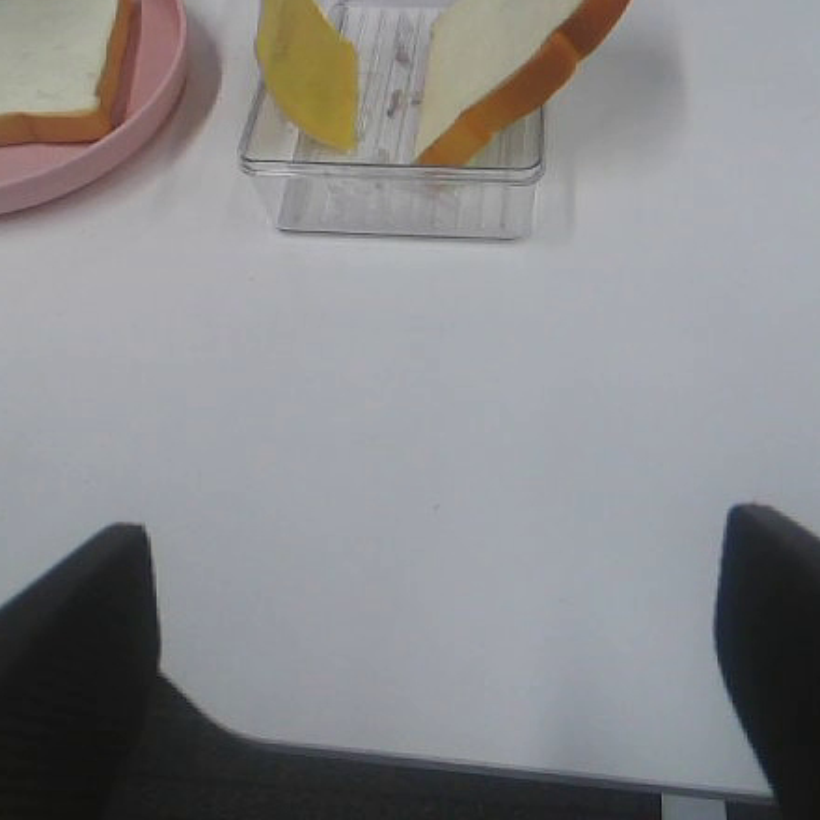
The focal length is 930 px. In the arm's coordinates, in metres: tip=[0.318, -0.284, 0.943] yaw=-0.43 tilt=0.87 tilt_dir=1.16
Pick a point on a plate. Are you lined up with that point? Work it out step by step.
Plate: pixel (15, 185)
Spot straight below the gripper: (421, 751)
Offset right in the picture ~ -0.186 m
Offset up in the picture ~ 0.239 m
Picture right, in the arm's axes = (cos(yaw), sin(yaw)) = (cos(-0.43), sin(-0.43)) = (0.909, -0.417)
Picture up, in the arm's axes = (-sin(yaw), cos(yaw)) = (0.417, 0.909)
Move = offset right * picture right + offset up * picture up = -0.186 * (0.909, -0.417) + 0.239 * (0.417, 0.909) = (-0.069, 0.295) m
Target = tip + move = (0.318, -0.284) + (-0.069, 0.295) = (0.249, 0.011) m
Length of the move = sqrt((-0.069)**2 + 0.295**2) = 0.303 m
Lined up (within 0.02 m)? 0.303 >= 0.02, so no
